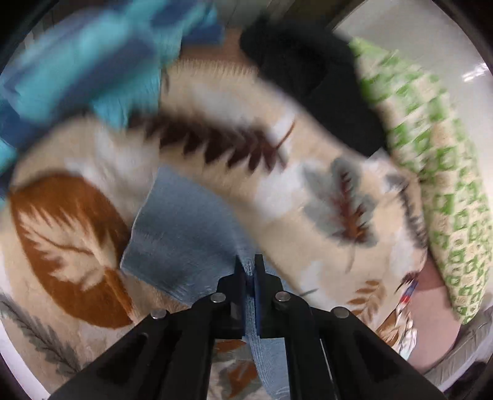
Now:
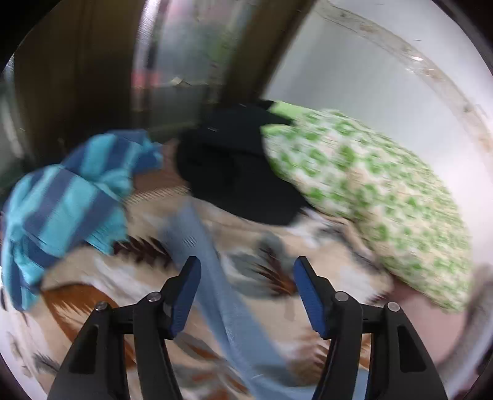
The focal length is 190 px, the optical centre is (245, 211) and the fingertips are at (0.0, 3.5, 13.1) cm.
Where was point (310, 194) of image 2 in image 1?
[395, 132]
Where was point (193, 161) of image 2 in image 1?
[264, 50]
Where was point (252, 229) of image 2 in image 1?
[333, 145]
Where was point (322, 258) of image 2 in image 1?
[385, 210]
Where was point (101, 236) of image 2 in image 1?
[118, 100]
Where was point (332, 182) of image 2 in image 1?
[420, 128]
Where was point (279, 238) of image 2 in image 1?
[356, 168]
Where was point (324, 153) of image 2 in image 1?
[421, 95]
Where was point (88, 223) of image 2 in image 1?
[103, 74]
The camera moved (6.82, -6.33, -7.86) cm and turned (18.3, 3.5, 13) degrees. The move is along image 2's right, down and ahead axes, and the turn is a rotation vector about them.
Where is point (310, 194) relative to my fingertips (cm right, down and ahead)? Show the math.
Same point in image 1: (395, 132)
Lens distortion: too large to triangulate
Estimated depth ≈ 30.9 cm
Right of the camera ≈ 11.0 cm
Down from the camera ≈ -2.8 cm
From the fingertips = (right, down, depth) - fingertips = (11.0, -2.8, 30.9) - (0.0, 3.5, 13.1) = (11.0, -6.3, 17.8) cm
Between the fingers? no
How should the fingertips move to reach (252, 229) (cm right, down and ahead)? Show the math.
Same point in image 1: (333, 145)
Lens distortion: too large to triangulate
Estimated depth ≈ 31.2 cm
Right of the camera = (x - centre x) · depth / focal length = (252 - 245) · 31.2 / 190 = 1.1 cm
Down from the camera = (y - centre y) · depth / focal length = (229 - 211) · 31.2 / 190 = 3.0 cm
From the fingertips = (right, down, depth) - fingertips = (1.1, 3.0, 31.2) - (0.0, 3.5, 13.1) = (1.1, -0.5, 18.1) cm
Between the fingers? no
